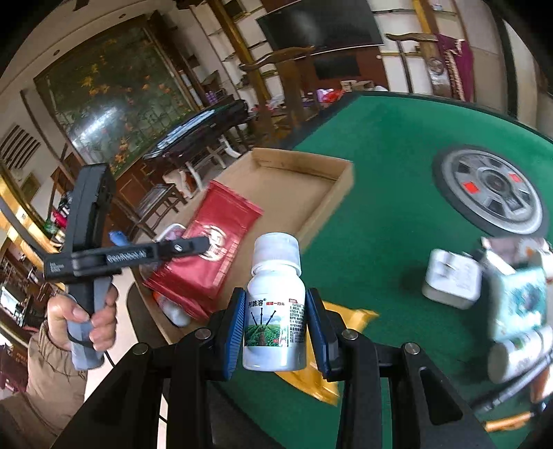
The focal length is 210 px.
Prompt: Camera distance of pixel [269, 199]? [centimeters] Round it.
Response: 32cm

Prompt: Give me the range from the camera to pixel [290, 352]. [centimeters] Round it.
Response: 9cm

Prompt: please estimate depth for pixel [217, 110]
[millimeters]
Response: 1568mm

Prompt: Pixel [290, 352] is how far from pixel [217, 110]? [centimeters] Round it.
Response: 195cm

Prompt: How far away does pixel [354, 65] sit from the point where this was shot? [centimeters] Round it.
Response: 153cm

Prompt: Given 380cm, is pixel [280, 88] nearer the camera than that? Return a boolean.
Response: true

